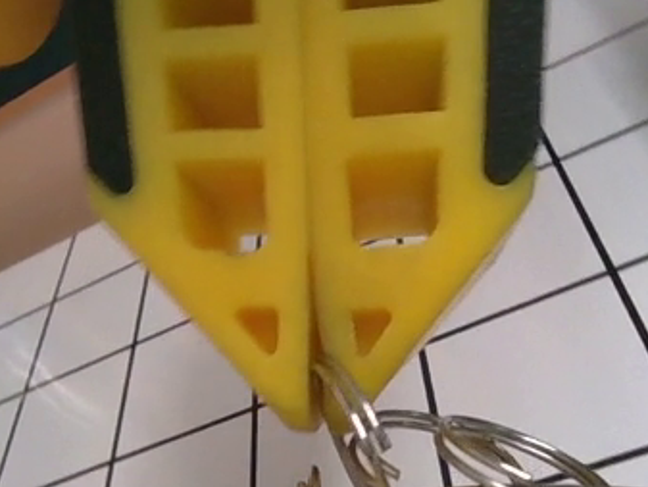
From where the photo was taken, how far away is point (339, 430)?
0.302ft

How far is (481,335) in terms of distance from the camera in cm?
37.9

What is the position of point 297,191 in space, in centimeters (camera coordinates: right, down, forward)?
(-0.3, -0.6, 8.5)

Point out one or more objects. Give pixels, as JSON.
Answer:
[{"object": "thin split rings", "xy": [460, 457]}]

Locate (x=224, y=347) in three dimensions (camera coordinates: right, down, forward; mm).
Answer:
(-12, 12, 88)

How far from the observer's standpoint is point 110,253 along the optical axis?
0.637 metres

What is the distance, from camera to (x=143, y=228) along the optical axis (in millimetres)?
87

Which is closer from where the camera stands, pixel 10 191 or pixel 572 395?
pixel 572 395

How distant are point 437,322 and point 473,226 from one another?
1.3cm

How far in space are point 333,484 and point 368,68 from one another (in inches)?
11.73

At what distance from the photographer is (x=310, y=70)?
0.084 metres

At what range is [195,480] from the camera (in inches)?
15.73

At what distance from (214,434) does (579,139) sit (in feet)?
0.886

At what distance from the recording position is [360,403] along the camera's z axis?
0.088 m

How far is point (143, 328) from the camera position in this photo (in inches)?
20.98

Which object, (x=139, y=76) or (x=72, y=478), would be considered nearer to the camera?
(x=139, y=76)

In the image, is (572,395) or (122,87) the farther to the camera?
(572,395)
